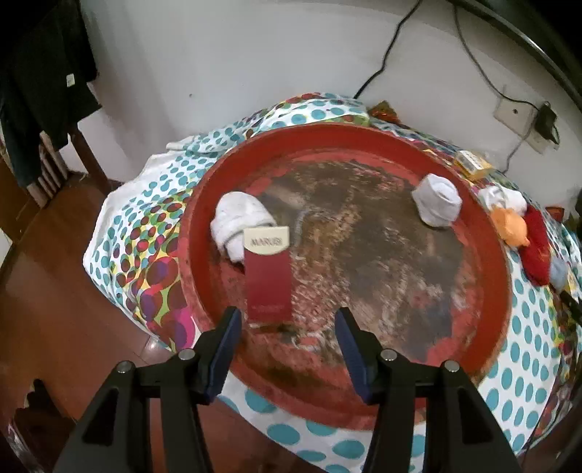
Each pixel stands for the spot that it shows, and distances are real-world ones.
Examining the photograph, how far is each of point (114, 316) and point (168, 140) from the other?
79.1 centimetres

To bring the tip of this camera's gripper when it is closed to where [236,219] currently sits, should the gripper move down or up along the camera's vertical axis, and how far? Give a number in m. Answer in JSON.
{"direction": "up", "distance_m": 0.059}

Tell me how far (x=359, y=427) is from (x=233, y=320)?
9.0 cm

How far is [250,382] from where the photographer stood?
10.2cm

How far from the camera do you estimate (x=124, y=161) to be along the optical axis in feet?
2.771

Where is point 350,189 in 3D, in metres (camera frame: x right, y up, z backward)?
(0.071, 0.070, -0.238)

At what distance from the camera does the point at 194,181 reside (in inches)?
16.34

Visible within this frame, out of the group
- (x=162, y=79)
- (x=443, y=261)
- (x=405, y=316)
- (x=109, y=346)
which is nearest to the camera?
(x=405, y=316)

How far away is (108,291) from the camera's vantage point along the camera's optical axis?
31.6cm

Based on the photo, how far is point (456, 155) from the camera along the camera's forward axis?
0.922 feet

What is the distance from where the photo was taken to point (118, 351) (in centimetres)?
68.3

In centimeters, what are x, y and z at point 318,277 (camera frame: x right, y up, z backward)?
(2.5, -2.1, -18.0)

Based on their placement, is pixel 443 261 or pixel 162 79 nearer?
pixel 443 261

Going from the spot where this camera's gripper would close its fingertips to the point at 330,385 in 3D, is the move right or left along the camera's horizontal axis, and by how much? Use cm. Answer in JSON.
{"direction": "right", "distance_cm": 3.0}

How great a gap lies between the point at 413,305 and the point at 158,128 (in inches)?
34.28

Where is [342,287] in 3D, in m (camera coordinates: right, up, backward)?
(0.044, -0.029, -0.175)

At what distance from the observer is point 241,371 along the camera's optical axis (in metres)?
0.106

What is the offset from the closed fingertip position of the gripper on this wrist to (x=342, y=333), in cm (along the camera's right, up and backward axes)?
(2.7, -0.6, 2.8)

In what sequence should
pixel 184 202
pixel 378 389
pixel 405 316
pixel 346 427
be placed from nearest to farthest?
pixel 378 389
pixel 346 427
pixel 405 316
pixel 184 202

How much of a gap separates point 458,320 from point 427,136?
0.372 meters

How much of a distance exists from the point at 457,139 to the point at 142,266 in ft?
2.109

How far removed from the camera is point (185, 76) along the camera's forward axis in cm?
42.2

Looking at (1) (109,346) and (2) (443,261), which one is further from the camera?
(1) (109,346)

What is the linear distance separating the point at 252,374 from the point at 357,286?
110 millimetres

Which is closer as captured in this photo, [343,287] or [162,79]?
[343,287]

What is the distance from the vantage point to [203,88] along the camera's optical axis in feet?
1.476

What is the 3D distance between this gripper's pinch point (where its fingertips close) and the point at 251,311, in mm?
22
